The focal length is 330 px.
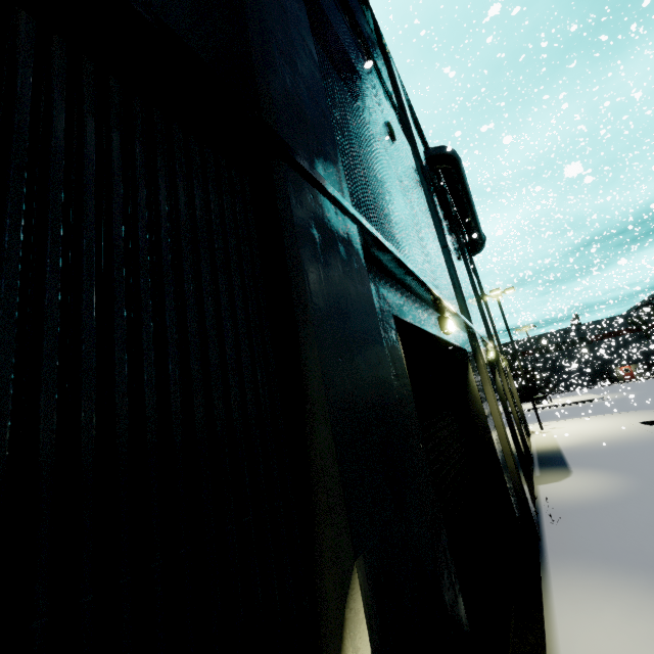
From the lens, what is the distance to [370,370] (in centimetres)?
194

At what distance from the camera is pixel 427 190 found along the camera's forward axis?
9.68m

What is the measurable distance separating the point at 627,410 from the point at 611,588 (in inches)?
1068

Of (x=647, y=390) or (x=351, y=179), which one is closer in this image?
(x=351, y=179)

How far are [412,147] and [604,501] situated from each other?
11331 mm

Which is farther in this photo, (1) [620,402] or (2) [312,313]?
(1) [620,402]

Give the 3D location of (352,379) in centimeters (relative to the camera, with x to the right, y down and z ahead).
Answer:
(13, 27, 170)

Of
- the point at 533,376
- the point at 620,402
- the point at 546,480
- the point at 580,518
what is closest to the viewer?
the point at 580,518

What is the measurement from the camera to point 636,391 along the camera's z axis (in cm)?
3716

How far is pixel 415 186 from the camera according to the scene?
837 cm

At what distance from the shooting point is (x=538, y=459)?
14422 mm

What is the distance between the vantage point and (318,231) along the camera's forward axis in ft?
6.17

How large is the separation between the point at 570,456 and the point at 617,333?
59.1 meters

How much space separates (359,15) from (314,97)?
9.04m

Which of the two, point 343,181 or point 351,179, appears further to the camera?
point 351,179

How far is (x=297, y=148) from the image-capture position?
1.98 m

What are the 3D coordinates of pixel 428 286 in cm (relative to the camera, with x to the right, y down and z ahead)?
(132, -52, 425)

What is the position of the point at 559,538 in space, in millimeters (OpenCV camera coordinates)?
(5140, 4666, 7230)

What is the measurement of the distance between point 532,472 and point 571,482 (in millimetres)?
2504

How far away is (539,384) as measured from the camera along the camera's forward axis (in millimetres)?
61625

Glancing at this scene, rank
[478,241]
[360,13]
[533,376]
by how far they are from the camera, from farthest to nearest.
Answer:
[533,376] → [478,241] → [360,13]

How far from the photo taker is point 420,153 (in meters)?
10.2

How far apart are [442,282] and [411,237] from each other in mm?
2261
